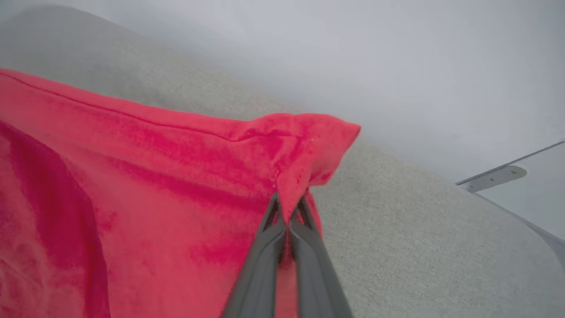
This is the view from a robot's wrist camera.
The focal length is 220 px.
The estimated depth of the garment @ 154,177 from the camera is 9.5 in.
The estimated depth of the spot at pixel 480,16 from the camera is 9.1 in.
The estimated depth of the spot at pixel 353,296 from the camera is 9.5 in.
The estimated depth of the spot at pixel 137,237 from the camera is 8.8 in.
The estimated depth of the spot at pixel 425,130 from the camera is 16.4 in.
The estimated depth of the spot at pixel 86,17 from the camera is 16.3 in.
